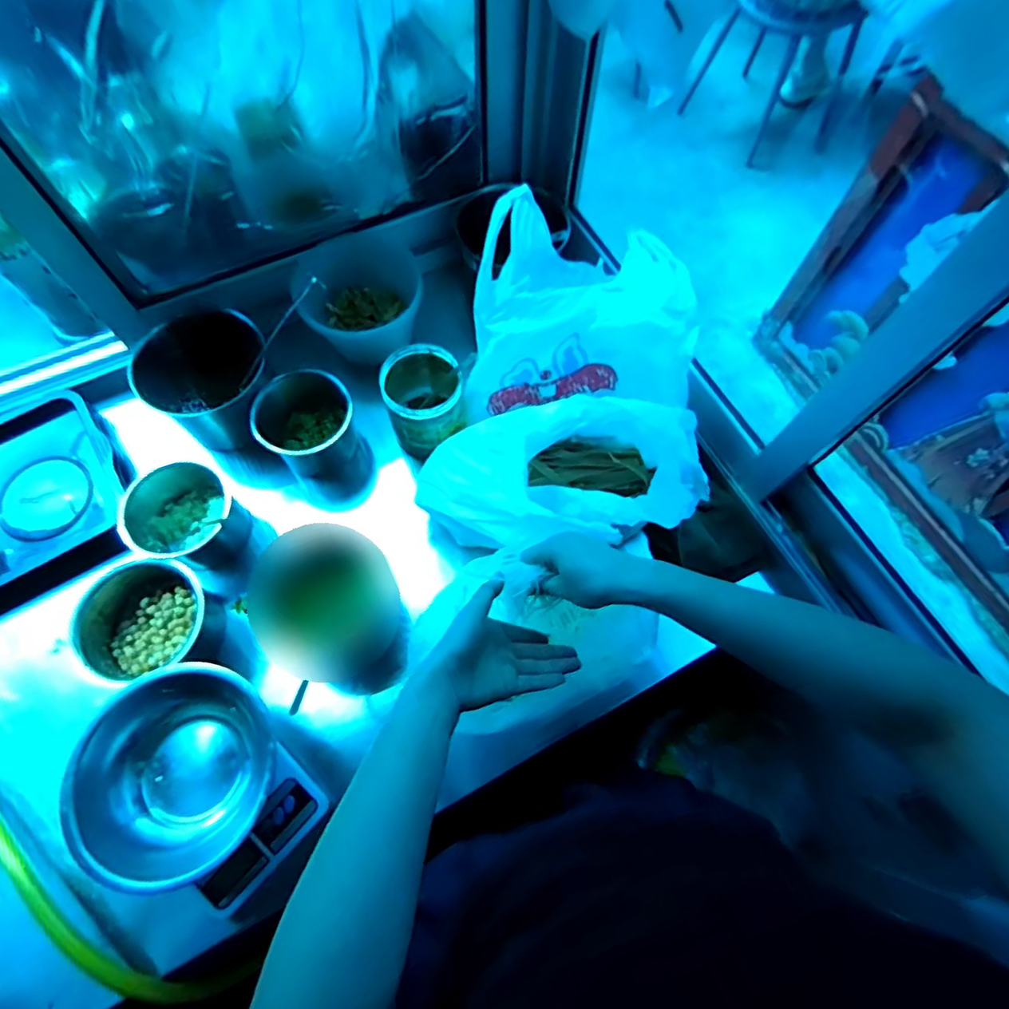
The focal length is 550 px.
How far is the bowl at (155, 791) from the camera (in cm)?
53.8
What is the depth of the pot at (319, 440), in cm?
75.2
